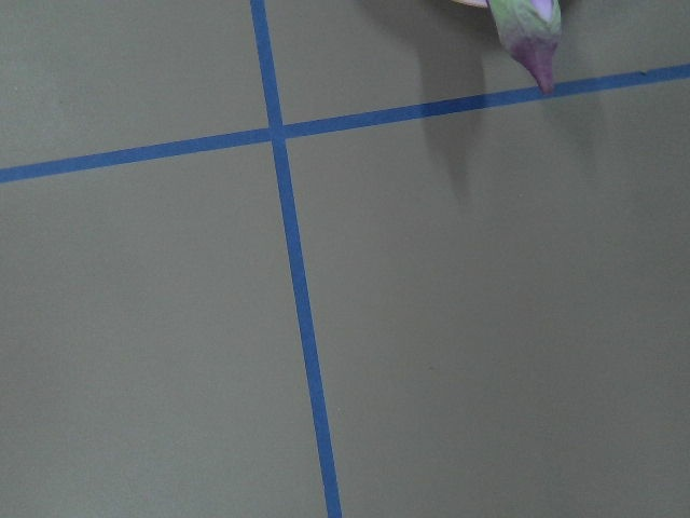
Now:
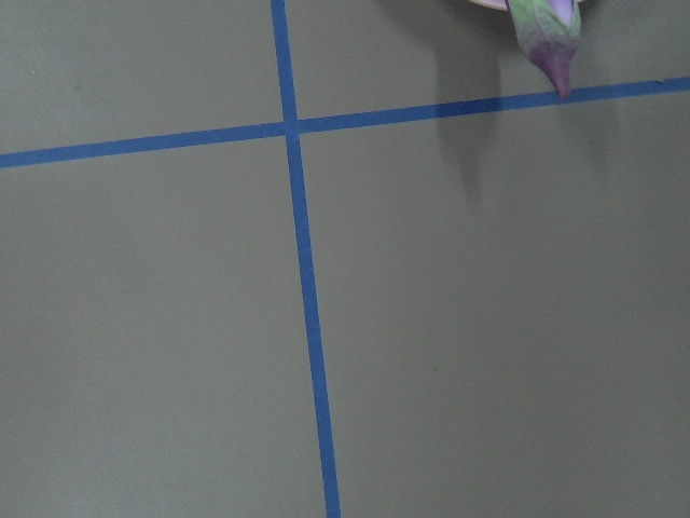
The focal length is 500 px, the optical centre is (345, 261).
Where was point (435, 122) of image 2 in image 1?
[420, 122]
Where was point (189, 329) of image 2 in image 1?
[183, 339]
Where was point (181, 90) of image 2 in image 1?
[165, 99]
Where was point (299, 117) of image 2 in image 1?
[284, 122]
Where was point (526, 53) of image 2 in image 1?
[508, 50]
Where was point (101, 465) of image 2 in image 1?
[101, 479]
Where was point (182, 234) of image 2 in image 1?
[172, 244]
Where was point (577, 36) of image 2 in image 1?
[558, 31]
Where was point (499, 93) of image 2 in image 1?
[484, 90]
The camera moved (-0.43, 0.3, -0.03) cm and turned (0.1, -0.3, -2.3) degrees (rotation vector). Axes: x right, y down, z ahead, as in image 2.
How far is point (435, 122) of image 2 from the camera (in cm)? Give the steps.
Match in image 1: (420, 122)
Lens distortion: small
Corrected for the turn = (420, 122) rotated by (-0.1, 0.3, 2.3) degrees = (428, 126)
Parallax in x = 428 - 435 = -7 px, too small to triangulate
Depth by eye ≈ 35.7 cm
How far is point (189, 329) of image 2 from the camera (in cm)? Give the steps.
Match in image 1: (183, 339)
Lens distortion: small
Corrected for the turn = (183, 339) rotated by (-0.1, 0.3, 2.3) degrees = (183, 333)
Parallax in x = 183 - 189 = -6 px, too small to triangulate
Depth by eye ≈ 35.8 cm
